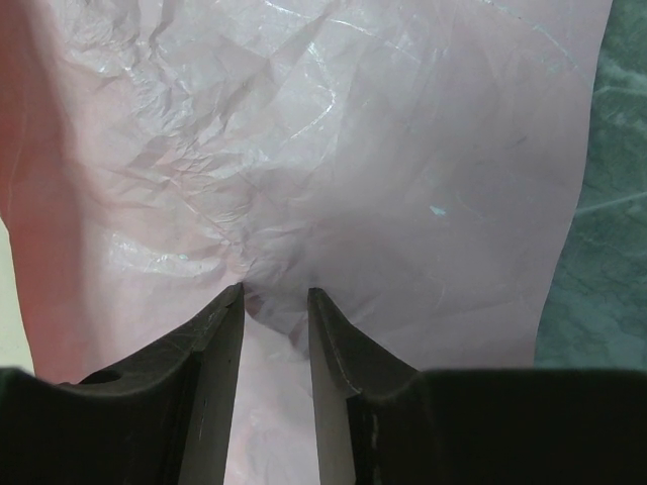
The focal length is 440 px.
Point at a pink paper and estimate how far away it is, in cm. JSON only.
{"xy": [290, 146], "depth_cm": 12.6}
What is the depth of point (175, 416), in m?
0.065
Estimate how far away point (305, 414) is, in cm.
17.7
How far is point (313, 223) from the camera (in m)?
0.135
